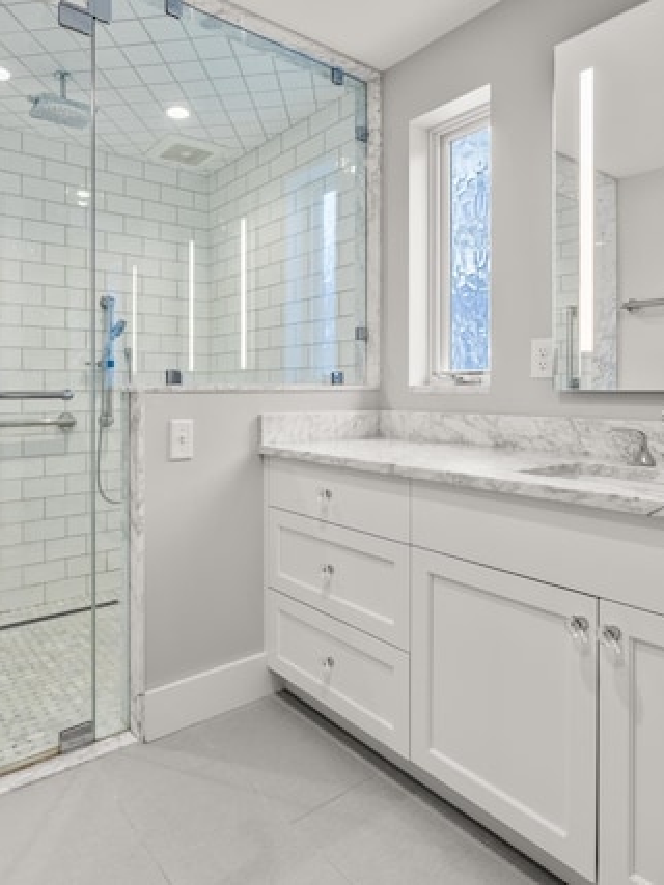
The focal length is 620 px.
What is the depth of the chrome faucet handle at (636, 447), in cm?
168.3
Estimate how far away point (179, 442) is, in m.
1.97
